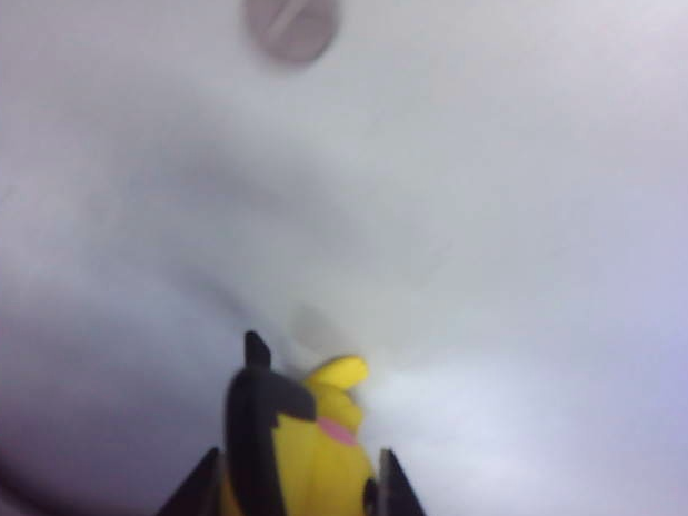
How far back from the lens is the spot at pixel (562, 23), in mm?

92 millimetres

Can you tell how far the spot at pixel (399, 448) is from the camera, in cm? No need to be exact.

13 centimetres

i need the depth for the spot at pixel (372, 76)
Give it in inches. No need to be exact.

4 inches

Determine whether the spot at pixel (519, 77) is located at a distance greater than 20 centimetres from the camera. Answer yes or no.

no

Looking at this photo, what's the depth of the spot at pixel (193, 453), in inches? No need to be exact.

5 inches

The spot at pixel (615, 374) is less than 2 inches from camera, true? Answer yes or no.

no

